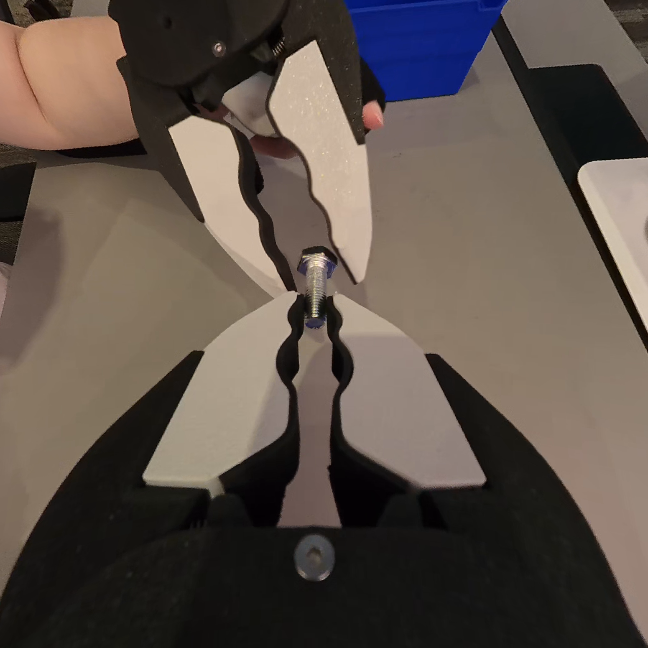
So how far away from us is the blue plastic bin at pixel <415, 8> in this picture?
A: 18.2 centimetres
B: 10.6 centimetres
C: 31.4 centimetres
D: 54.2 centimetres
C
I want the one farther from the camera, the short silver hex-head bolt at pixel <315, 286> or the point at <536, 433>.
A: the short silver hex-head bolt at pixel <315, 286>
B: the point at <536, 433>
B
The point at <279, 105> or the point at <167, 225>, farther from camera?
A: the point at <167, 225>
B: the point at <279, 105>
A
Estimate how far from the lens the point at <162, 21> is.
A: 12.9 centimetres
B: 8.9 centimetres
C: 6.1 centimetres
A
